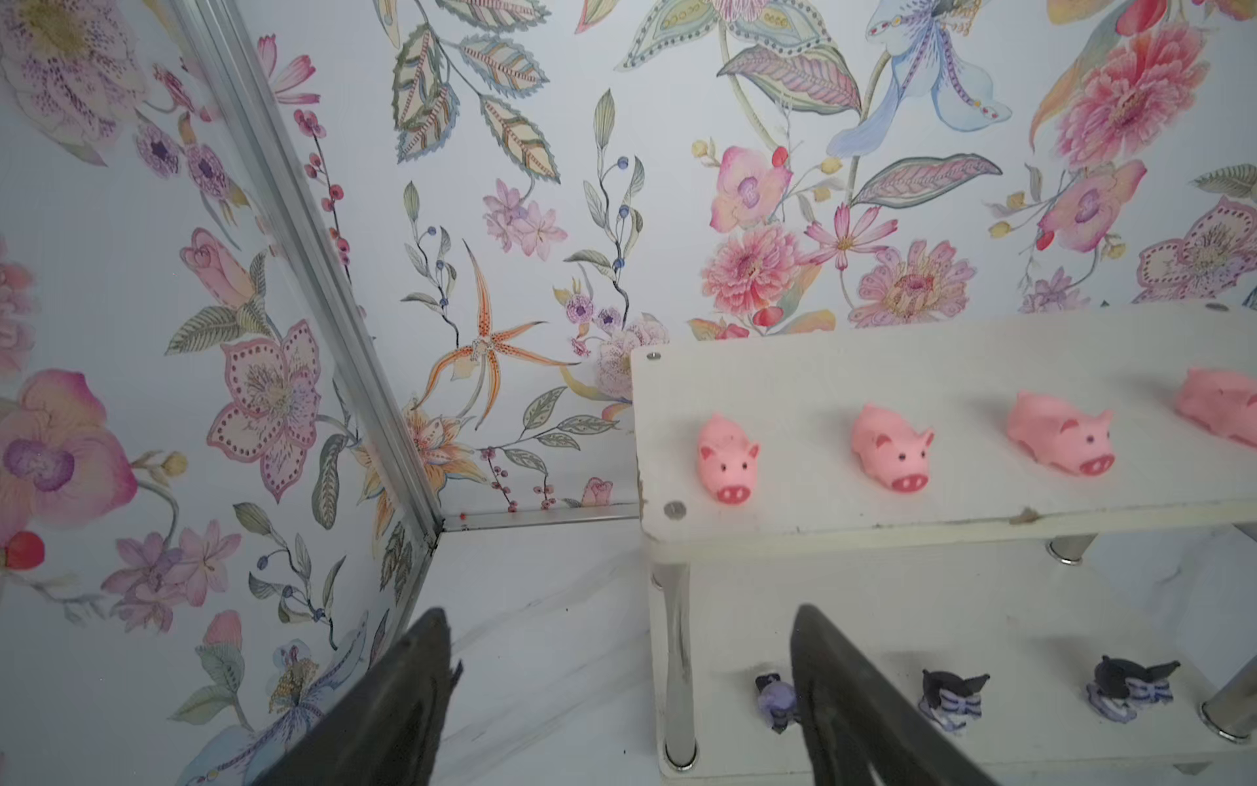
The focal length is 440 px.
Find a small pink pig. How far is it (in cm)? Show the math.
Position in the image: (888, 446)
Endpoints: (878, 480), (905, 421)
Size in the image = √((905 - 878)² + (480 - 421)²) = 65 px
Actual size ≈ 3.3 cm
Distance = focal length × actual size / size in the image = 440 × 3.3 / 65 = 22.3 cm
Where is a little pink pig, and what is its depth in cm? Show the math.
Position in the image: (727, 451)
Endpoints: (724, 502), (731, 420)
Size in the image = √((731 - 724)² + (502 - 420)²) = 82 px
Actual size ≈ 4.4 cm
Distance = focal length × actual size / size in the image = 440 × 4.4 / 82 = 23.6 cm
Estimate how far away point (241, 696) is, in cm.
40.3
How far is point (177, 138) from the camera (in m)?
0.372
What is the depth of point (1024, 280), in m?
0.566
